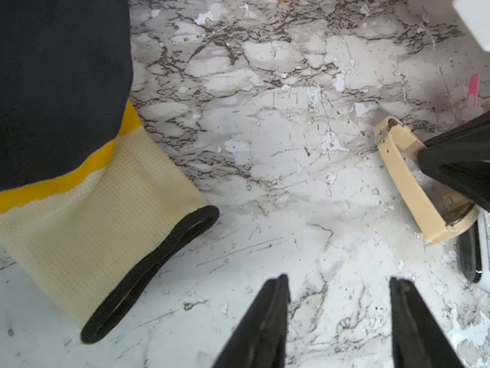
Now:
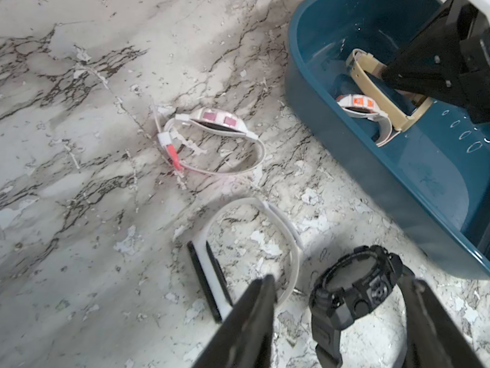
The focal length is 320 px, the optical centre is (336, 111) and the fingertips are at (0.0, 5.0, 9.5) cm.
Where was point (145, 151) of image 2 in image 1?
[446, 112]
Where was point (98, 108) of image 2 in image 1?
[425, 63]
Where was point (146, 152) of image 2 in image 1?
[447, 114]
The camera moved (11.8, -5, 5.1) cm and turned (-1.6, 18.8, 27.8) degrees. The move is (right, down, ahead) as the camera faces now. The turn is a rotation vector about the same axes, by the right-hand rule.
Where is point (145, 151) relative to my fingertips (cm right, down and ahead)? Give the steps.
Same point in image 1: (446, 112)
Lens distortion: small
With the camera's turn undone = (446, 112) rotated by (1.6, -18.8, -27.8) degrees = (327, 79)
Parallax in x = 327 − 145 = 182 px
Pixels from centre = 327 − 336 = -9 px
Depth = (focal length × move right − pixels from centre × move ahead) ÷ parallax = (320 × 11.8 − (-9) × 5.1) ÷ 182 = (3776 − (-45.9)) ÷ 182 = 3821.9 ÷ 182 = 21.0 cm
Right of the camera ≈ -12.6 cm
Down from the camera ≈ 2.4 cm
From the fingertips = (right, down, depth) − fingertips = (-12.6, 2.4, 21.0) − (0.0, 5.0, 9.5) = (-12.6, -2.6, 11.5) cm
Is that point where the fingertips would close? no
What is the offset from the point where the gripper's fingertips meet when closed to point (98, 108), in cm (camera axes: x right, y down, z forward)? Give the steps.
Same point in image 1: (425, 63)
Lens distortion: small
With the camera's turn undone = (425, 63) rotated by (1.6, -18.8, -27.8) degrees = (288, 45)
Parallax in x = 288 − 98 = 190 px
Pixels from centre = 288 − 336 = -48 px
Depth = (focal length × move right − pixels from centre × move ahead) ÷ parallax = (320 × 11.8 − (-48) × 5.1) ÷ 190 = (3776 − (-244.8)) ÷ 190 = 4020.8 ÷ 190 = 21.2 cm
Right of the camera = (x − centre x) × depth ÷ focal length = (98 − 336) × 21.2 ÷ 320 = -15.8 cm
Down from the camera = (y − centre y) × depth ÷ focal length = (108 − 111) × 21.2 ÷ 320 = -0.2 cm
From the fingertips = (right, down, depth) − fingertips = (-15.8, -0.2, 21.2) − (0.0, 5.0, 9.5) = (-15.8, -5.2, 11.7) cm
Is that point where the fingertips would close? no
